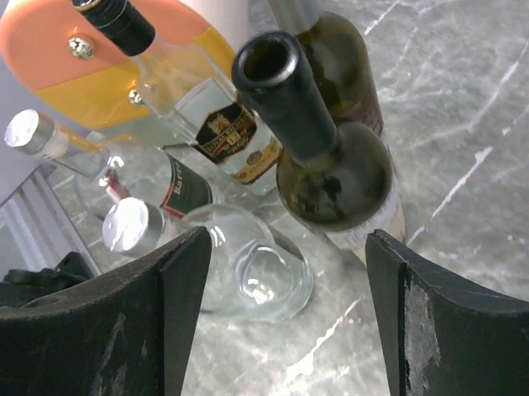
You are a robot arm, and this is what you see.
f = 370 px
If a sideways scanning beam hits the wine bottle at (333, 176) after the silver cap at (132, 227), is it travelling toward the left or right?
right
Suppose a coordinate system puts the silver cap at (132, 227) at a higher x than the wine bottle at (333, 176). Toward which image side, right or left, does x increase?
left
